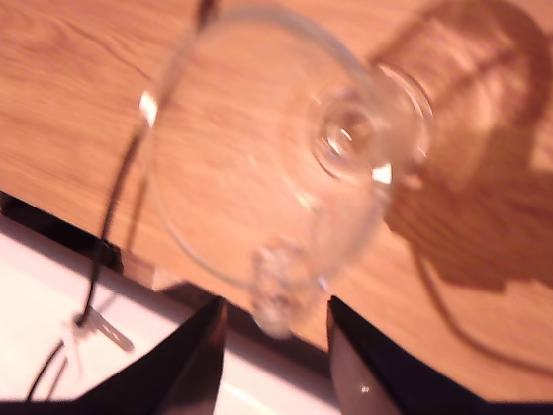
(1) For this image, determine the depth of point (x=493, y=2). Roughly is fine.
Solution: 7 inches
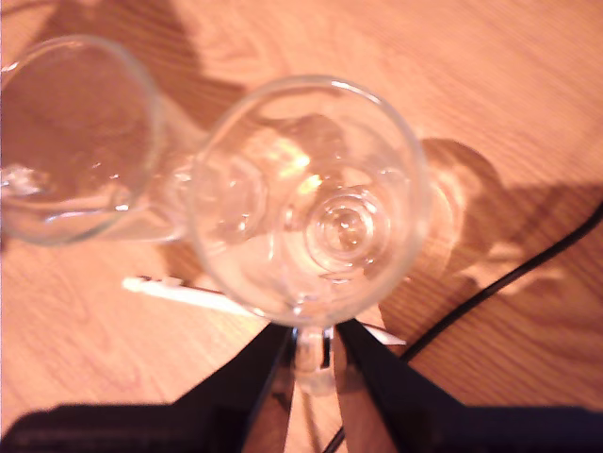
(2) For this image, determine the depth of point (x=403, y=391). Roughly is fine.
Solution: 3 inches
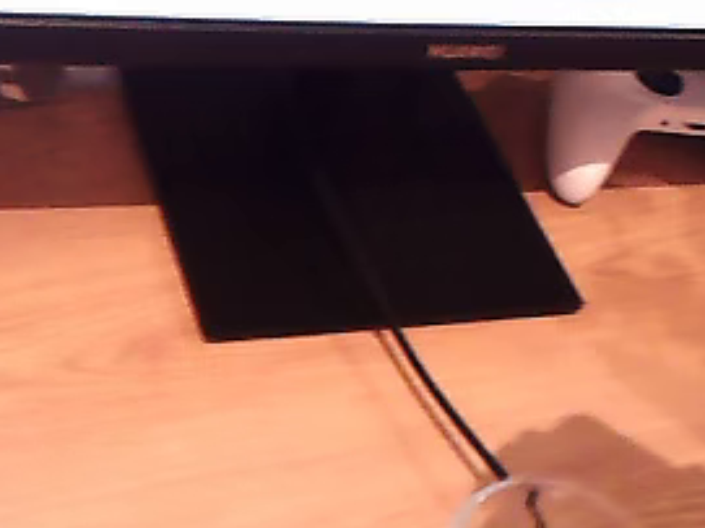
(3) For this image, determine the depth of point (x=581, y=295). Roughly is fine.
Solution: 22 inches
